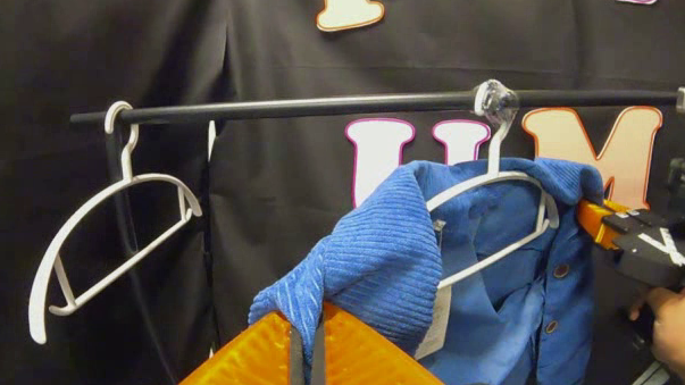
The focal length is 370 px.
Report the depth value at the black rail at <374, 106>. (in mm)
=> The depth is 306 millimetres.
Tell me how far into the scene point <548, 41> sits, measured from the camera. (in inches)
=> Approximately 24.4 inches.
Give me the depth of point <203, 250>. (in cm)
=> Roughly 89.3 centimetres from the viewpoint.
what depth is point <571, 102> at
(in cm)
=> It's 29.5 centimetres away.
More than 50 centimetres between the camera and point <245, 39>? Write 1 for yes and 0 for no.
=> 1
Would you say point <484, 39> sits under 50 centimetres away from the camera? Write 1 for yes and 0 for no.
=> 0
